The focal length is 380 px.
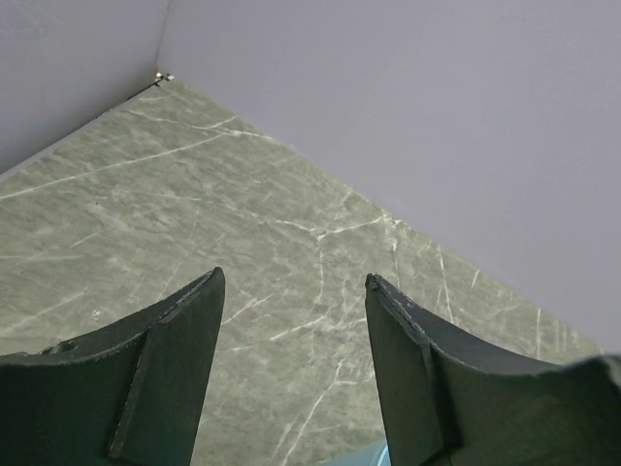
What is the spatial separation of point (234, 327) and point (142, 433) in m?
0.322

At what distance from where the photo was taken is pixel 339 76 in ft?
1.845

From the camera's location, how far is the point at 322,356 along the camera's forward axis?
16.66 inches

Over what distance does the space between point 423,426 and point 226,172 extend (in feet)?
1.624

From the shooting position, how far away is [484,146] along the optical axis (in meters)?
0.569

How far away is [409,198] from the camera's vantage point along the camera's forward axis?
2.154 ft

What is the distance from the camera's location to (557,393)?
0.040m

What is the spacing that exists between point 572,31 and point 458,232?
330mm

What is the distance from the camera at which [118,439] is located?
2.79 inches

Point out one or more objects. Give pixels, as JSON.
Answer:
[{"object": "blue tin", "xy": [365, 457]}]

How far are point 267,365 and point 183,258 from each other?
5.73 inches

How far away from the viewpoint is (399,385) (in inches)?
3.77

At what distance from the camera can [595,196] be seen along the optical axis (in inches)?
22.48

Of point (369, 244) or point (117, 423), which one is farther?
point (369, 244)

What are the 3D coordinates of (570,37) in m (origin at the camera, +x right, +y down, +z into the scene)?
(0.319, -0.242, 0.460)

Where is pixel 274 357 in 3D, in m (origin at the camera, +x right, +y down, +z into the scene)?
(-0.036, 0.127, 0.394)

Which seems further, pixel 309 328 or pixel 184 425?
pixel 309 328

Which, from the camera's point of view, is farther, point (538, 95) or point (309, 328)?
point (538, 95)
